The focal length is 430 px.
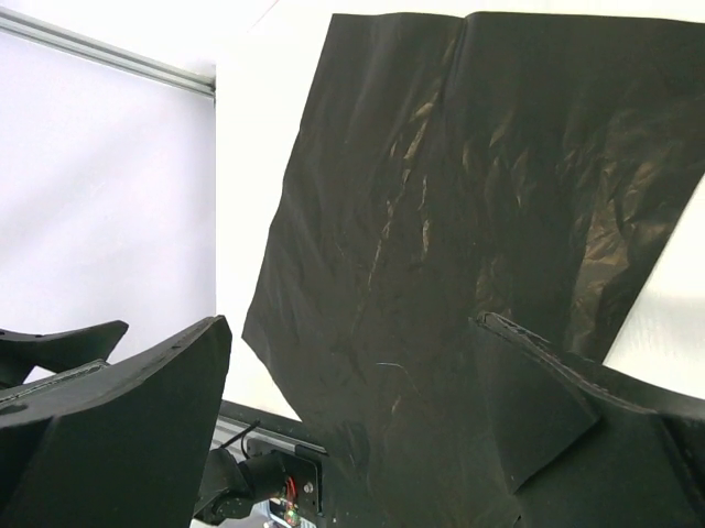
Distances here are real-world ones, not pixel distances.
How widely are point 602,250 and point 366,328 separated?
289 mm

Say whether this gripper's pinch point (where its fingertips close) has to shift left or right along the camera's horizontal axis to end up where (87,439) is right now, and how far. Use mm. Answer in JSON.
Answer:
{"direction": "left", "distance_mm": 42}

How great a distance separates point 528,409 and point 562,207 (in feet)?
1.016

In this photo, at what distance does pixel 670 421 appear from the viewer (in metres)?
0.057

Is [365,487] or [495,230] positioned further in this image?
[365,487]

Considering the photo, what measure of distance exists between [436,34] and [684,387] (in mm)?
408

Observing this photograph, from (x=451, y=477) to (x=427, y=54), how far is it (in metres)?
0.457

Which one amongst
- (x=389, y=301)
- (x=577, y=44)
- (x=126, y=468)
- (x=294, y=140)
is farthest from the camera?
(x=294, y=140)

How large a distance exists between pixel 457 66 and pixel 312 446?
52.0 cm

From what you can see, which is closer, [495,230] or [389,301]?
[495,230]

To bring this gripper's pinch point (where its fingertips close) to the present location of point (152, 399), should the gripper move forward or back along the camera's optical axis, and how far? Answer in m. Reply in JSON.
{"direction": "back", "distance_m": 0.058}

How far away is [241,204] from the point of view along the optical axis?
805mm

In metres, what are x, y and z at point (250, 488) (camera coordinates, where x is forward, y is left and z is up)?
(0.598, 0.145, -0.308)

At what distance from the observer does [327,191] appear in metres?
0.615

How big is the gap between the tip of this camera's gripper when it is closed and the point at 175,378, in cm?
6.3

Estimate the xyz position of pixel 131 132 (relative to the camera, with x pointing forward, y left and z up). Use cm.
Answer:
(86.0, 44.8, 27.7)

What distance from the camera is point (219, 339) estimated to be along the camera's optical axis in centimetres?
13.5

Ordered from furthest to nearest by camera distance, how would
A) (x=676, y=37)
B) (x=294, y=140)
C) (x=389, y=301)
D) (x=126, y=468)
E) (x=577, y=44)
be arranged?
(x=294, y=140) → (x=389, y=301) → (x=577, y=44) → (x=676, y=37) → (x=126, y=468)

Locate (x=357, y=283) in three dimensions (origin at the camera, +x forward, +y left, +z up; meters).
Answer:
(0.562, -0.005, -0.018)

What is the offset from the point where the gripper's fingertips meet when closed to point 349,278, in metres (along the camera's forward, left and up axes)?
(0.424, 0.004, 0.006)

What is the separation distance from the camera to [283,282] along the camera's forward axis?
2.263 ft

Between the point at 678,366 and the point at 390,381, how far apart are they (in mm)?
286

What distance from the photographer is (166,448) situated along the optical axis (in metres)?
0.098

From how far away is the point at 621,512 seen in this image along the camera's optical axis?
7.0 cm

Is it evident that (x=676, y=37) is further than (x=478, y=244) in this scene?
No

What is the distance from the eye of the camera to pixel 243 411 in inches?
30.19

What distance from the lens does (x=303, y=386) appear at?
639mm
